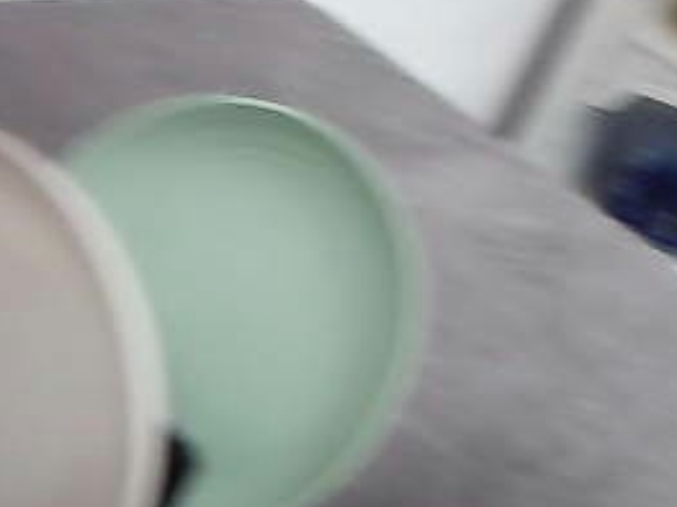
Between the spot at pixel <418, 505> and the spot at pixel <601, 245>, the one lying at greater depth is the spot at pixel <601, 245>.
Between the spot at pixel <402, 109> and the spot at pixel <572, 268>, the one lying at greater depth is the spot at pixel <402, 109>.
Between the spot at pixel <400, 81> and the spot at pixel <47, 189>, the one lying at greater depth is the spot at pixel <400, 81>.
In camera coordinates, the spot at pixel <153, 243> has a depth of 54.6 centimeters.
